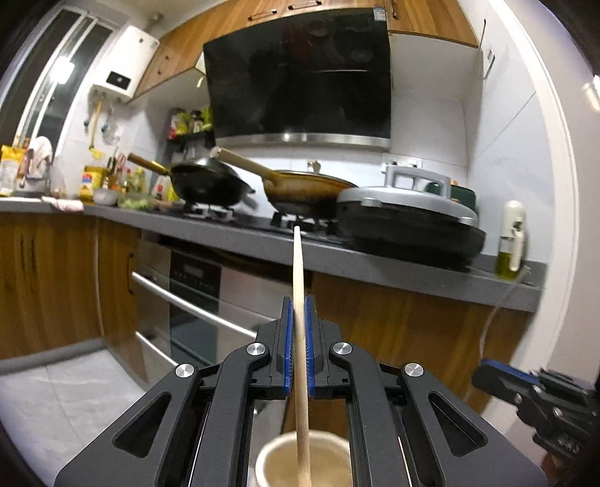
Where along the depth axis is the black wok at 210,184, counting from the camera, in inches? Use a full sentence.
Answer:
In this image, the depth of the black wok at 210,184 is roughly 32 inches.
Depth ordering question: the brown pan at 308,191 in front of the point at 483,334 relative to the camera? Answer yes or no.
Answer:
no
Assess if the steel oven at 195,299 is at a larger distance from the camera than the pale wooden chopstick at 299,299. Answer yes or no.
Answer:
yes
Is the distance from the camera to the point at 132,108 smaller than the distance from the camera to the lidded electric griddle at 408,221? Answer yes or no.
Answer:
no
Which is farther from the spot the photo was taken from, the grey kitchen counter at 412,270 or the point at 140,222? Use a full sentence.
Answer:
Comparing the point at 140,222 and the grey kitchen counter at 412,270, the more distant object is the point at 140,222.
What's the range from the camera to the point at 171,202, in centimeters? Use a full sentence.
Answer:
The point at 171,202 appears at a camera distance of 115 centimeters.
